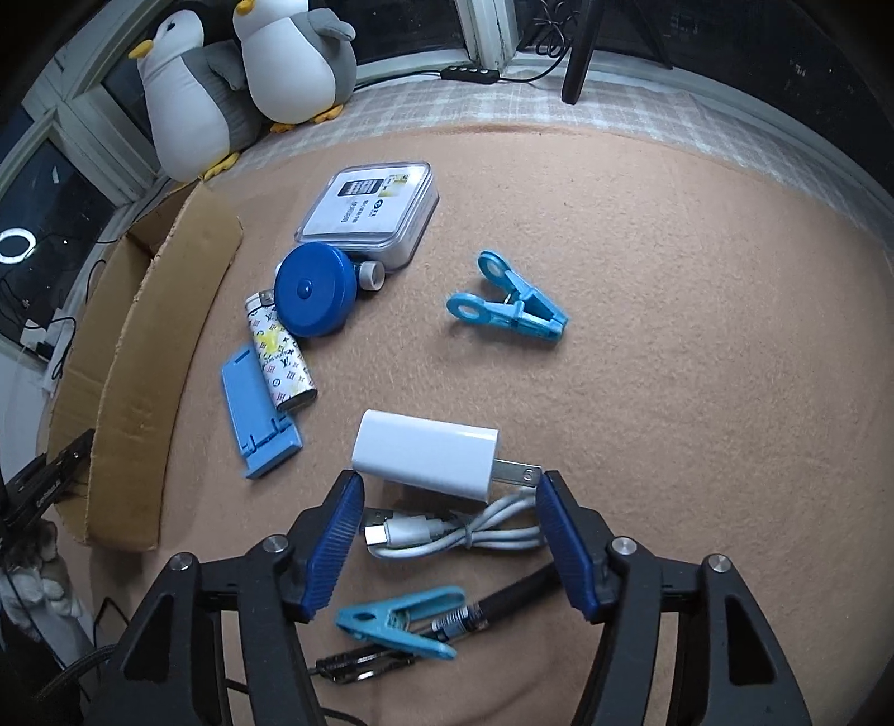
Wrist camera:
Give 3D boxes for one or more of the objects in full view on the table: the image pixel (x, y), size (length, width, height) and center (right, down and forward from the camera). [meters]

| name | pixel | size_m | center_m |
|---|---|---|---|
| blue tape measure | [315, 288] | [0.049, 0.044, 0.029] | [-0.068, -0.036, 0.169] |

